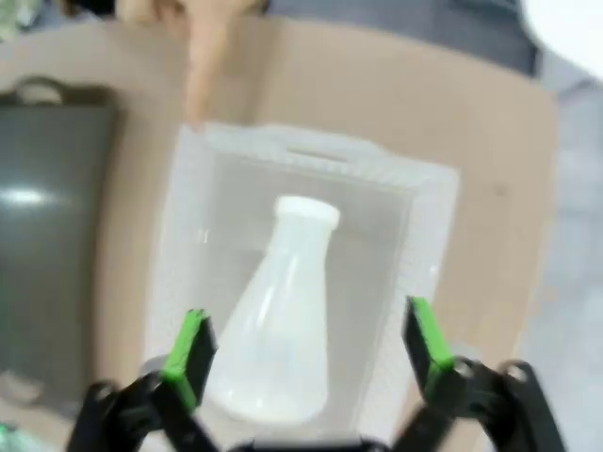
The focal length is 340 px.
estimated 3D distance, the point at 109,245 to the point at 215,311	13.4cm
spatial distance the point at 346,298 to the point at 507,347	19.8cm
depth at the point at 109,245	31.9cm
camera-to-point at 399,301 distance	29.9cm
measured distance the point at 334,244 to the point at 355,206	4.0cm
